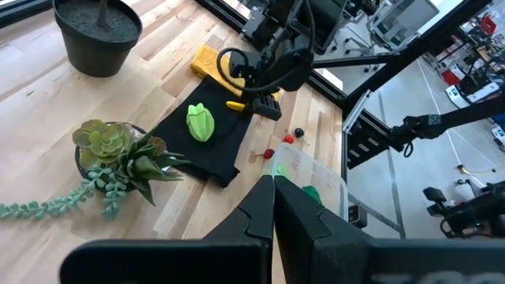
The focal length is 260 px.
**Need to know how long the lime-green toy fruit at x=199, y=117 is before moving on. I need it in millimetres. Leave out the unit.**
69

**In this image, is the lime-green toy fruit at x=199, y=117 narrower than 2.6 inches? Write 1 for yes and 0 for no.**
1

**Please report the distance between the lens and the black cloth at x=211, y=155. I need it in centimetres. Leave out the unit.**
47.8

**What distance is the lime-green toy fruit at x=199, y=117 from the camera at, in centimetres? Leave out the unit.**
47.5

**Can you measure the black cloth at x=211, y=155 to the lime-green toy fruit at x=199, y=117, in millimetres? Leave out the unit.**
72

